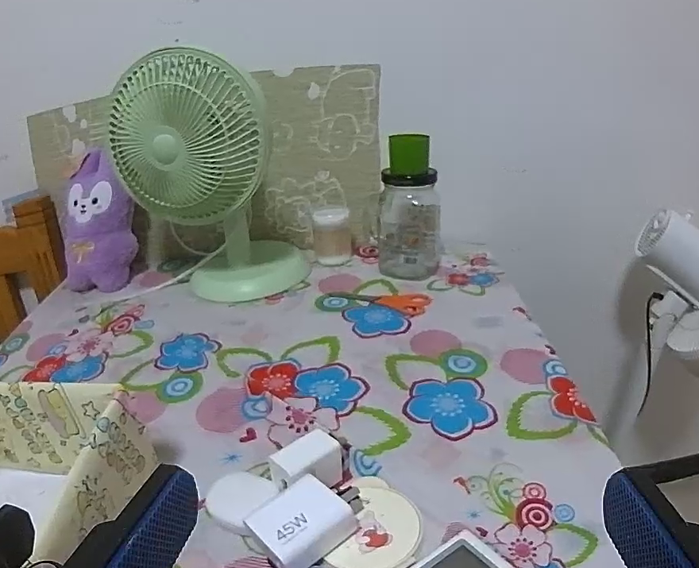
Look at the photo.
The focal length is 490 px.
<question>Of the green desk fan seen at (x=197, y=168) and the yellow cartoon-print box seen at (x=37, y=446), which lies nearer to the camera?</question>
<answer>The yellow cartoon-print box is closer to the camera.</answer>
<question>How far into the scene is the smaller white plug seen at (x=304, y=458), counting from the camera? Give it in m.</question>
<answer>Maybe 0.312 m.</answer>
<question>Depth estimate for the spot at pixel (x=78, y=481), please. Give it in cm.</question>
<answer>I'd say 22.4 cm.</answer>
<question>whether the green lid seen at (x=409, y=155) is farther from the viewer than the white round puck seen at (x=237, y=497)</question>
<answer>Yep</answer>
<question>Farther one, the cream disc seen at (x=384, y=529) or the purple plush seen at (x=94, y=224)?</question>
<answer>The purple plush is the more distant one.</answer>
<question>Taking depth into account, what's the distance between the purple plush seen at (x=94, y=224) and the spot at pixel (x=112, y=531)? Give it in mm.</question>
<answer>Somewhere around 678 mm.</answer>
